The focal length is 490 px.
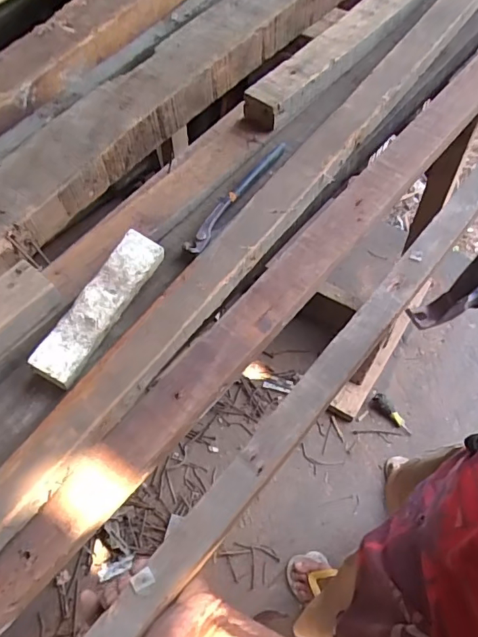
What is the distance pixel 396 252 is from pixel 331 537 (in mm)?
942

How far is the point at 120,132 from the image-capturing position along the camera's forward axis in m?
0.671

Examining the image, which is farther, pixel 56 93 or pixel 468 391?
pixel 468 391

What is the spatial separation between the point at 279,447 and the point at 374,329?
0.171 metres

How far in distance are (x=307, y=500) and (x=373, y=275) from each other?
78.6cm

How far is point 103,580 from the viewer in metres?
1.145

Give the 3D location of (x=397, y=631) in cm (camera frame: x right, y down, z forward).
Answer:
(14.1, 27.8, 42.5)

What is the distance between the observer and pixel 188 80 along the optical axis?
28.62 inches

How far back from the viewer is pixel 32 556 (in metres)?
0.469

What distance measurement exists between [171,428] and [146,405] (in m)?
0.038

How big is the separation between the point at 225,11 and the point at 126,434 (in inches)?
27.28

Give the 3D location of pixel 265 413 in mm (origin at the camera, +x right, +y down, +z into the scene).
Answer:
(75, 267, 1363)

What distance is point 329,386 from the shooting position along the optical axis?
1.694ft

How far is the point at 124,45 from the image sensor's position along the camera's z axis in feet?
2.655

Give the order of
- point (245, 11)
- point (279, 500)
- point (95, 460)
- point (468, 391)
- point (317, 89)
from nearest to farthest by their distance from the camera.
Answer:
1. point (95, 460)
2. point (317, 89)
3. point (245, 11)
4. point (279, 500)
5. point (468, 391)

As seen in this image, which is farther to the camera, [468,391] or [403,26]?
[468,391]

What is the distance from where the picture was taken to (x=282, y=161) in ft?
2.220

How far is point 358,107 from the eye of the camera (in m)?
0.688

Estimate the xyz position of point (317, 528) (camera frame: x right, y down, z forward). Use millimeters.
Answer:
(200, 536, 1227)

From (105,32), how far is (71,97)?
0.121 metres

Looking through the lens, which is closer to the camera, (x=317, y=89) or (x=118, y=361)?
(x=118, y=361)

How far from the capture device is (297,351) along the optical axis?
144.4cm

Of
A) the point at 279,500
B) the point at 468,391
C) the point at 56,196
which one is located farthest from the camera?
the point at 468,391
